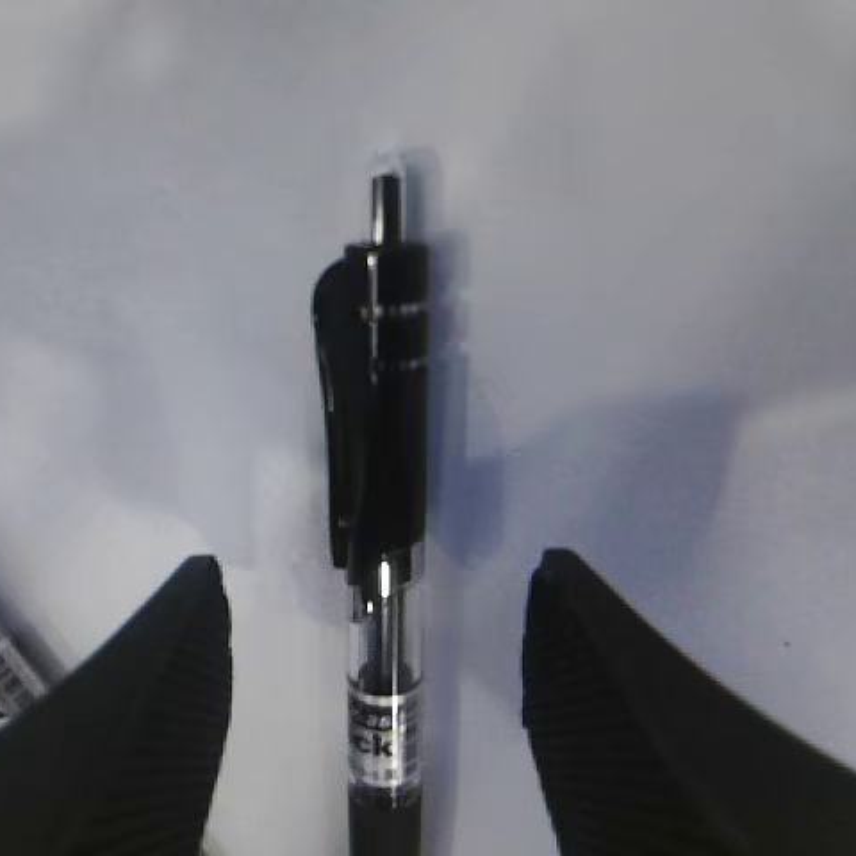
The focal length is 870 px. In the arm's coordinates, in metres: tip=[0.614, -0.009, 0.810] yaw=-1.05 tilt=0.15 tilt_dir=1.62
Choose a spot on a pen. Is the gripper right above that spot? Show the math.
Pen: at (382, 534)
Where the gripper would land: (377, 561)
Gap right in the image ≈ 0.001 m
Gap up in the image ≈ 0.004 m
Image right, in the arm's axes = (cos(yaw), sin(yaw)) = (cos(-1.05), sin(-1.05)) = (0.498, -0.867)
Image up, in the arm's axes = (-sin(yaw), cos(yaw)) = (0.867, 0.498)
Move = gap right × image right + gap up × image up = 0.001 × (0.498, -0.867) + 0.004 × (0.867, 0.498) = (0.004, 0.001) m
Goal = tip + move = (0.614, -0.009) + (0.004, 0.001) = (0.618, -0.008) m
Distance to move = √(0.004² + 0.001²) = 0.004 m
Lined up (within 0.02 m)? 0.004 < 0.02, so yes
